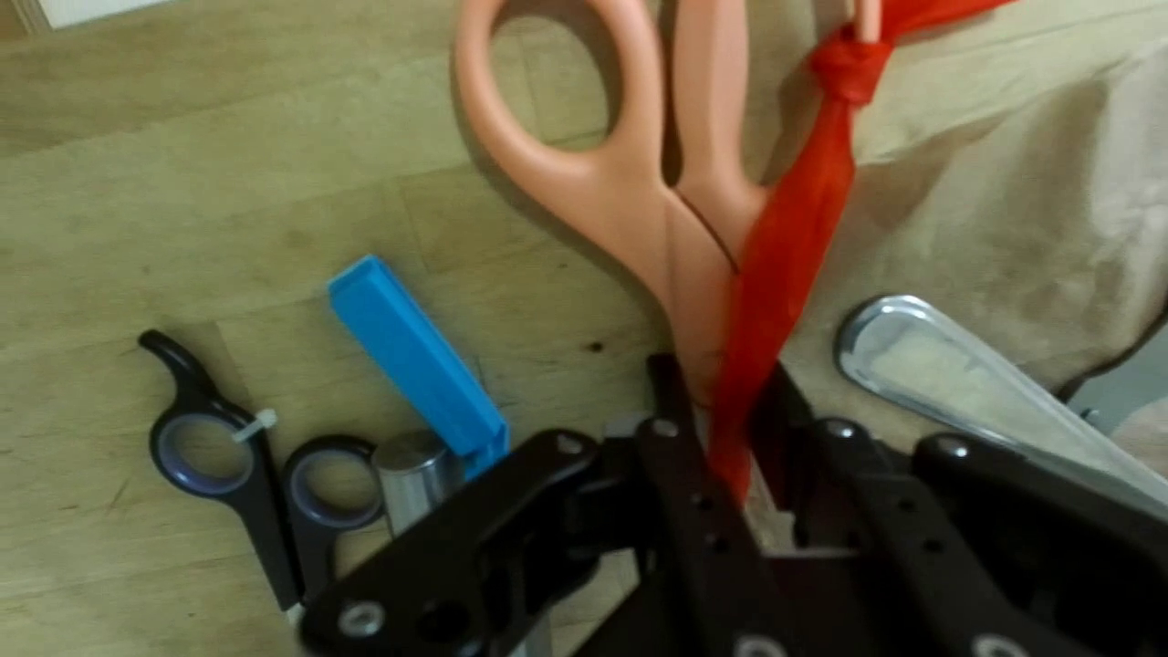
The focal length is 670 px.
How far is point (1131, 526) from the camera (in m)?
0.099
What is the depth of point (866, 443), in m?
0.123
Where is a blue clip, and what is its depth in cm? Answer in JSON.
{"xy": [407, 348], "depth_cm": 15.7}
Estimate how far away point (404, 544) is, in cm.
9.5
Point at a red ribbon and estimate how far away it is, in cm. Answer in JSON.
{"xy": [792, 229], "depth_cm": 14.3}
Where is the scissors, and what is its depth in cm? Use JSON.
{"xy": [294, 523], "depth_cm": 18.3}
